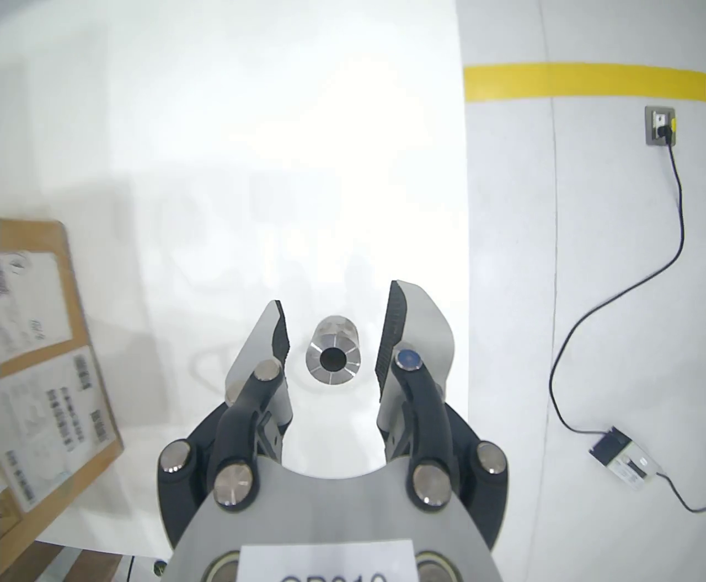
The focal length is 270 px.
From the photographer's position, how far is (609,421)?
2.651ft

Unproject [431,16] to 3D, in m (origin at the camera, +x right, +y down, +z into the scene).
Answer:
(0.067, -0.204, 0.184)

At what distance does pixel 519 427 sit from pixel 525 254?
553 mm

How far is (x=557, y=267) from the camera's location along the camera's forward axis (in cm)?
75.0

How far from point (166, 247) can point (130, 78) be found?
13.8 centimetres

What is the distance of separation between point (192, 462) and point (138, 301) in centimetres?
21.8

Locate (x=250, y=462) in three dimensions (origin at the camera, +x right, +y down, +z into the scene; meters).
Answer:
(-0.023, 0.043, 0.064)

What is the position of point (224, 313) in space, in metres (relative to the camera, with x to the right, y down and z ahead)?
(-0.103, 0.024, 0.230)

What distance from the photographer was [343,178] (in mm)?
208

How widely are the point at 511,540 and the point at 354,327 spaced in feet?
4.509

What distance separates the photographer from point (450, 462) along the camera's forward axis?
0.062 m

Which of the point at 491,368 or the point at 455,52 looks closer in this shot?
the point at 455,52

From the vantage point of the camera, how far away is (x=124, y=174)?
0.211 metres

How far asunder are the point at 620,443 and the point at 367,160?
117.0cm

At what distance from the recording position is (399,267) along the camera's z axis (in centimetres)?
21.9

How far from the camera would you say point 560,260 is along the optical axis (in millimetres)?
748

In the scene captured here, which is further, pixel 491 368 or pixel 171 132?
pixel 491 368

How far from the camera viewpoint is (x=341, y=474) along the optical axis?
0.837 feet

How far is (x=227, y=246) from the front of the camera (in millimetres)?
220

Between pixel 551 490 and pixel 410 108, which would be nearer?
pixel 410 108

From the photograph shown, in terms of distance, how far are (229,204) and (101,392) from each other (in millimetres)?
223
